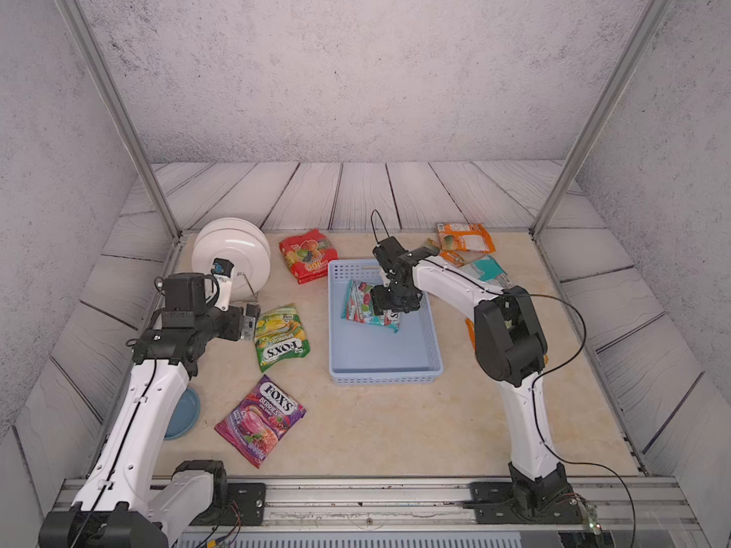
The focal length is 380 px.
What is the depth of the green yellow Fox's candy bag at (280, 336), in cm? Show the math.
Actual size ≈ 12.9 cm
Edge pixels: (255, 344), (304, 327)
Size in pixels = √((304 − 255)² + (344 − 327)²) = 52 px
Depth = focal length × actual size / size in pixels = 380 × 12.9 / 52 = 94.3 cm
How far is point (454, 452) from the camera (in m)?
0.814
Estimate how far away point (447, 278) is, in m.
0.678
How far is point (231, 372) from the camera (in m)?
0.931
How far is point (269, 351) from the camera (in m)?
0.943
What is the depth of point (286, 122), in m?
0.986
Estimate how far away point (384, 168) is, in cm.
108.9
